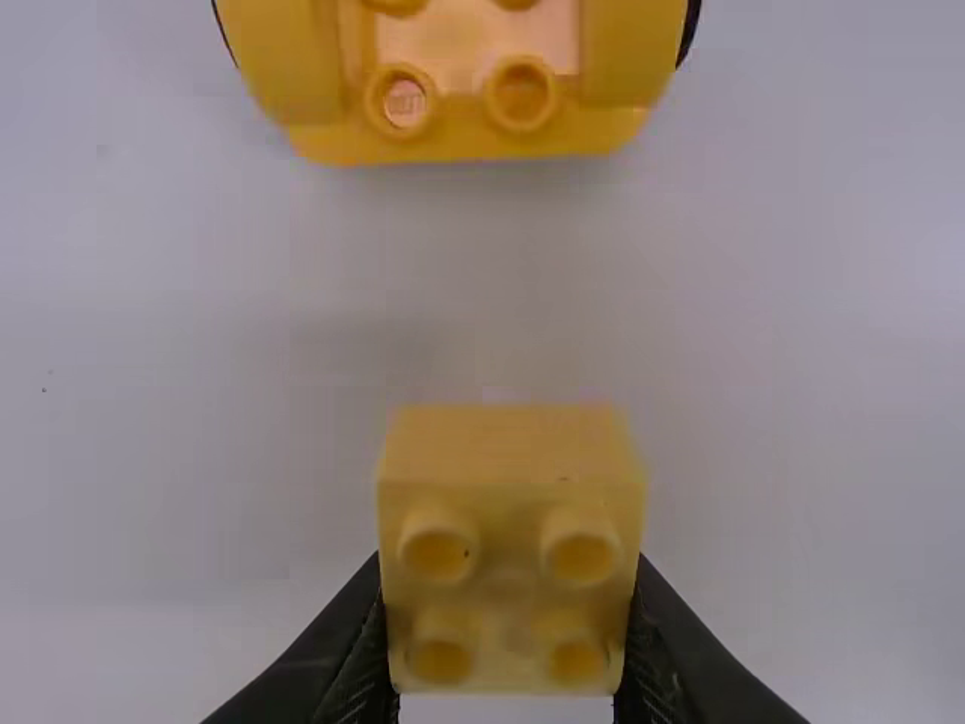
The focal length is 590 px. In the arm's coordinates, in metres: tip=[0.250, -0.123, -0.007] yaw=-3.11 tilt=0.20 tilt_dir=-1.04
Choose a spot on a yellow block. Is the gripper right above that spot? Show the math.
Yellow block: pixel (510, 453)
Where the gripper would land: (498, 581)
Error right in the image ≈ 0.003 m
Error up in the image ≈ 0.025 m
Image right, in the arm's axes = (cos(yaw), sin(yaw)) = (cos(-3.11), sin(-3.11)) = (-1.000, -0.032)
Image up, in the arm's axes = (-sin(yaw), cos(yaw)) = (0.032, -1.000)
Move = error right · image right + error up · image up = 0.003 · (-1.000, -0.032) + 0.025 · (0.032, -1.000) = (-0.002, -0.025) m
Goal = tip + move = (0.250, -0.123) + (-0.002, -0.025) = (0.248, -0.148) m
Distance to move = √((-0.002)² + (-0.025)²) = 0.025 m
Lined up (within 0.02 m)? 0.025 ≥ 0.02, so no
